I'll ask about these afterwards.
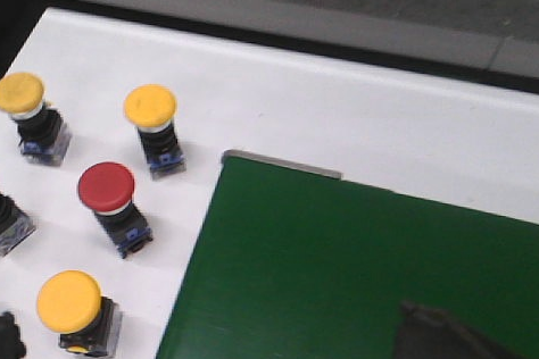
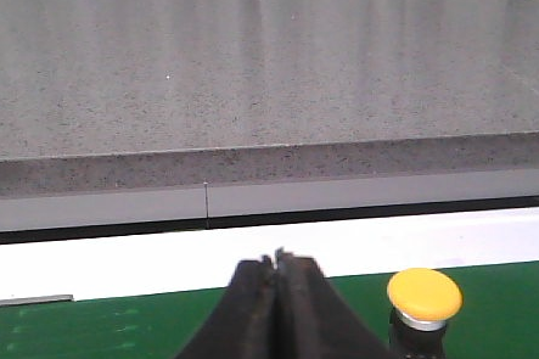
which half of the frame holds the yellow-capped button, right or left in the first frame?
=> left
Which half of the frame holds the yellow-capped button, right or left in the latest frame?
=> right
